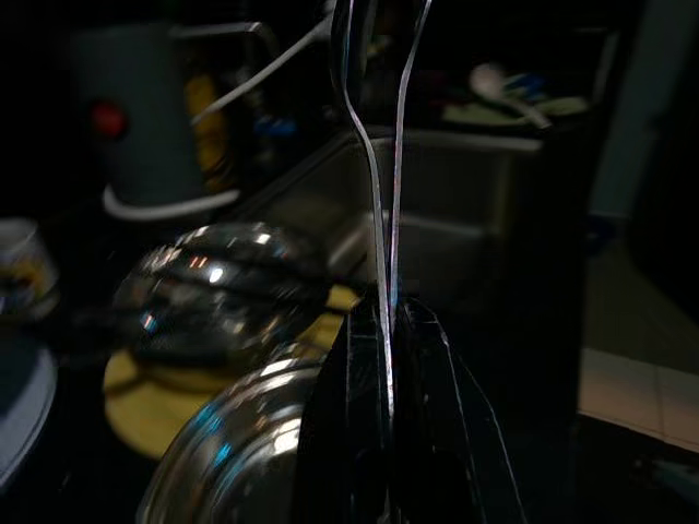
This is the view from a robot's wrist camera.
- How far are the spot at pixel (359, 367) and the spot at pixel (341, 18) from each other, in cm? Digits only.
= 8.6
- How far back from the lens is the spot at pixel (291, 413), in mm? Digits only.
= 272
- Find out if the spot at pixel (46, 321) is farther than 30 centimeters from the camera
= Yes
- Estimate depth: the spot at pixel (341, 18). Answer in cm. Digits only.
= 11.1
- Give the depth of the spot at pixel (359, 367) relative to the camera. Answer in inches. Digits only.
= 3.0
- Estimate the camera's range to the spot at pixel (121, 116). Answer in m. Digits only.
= 0.460
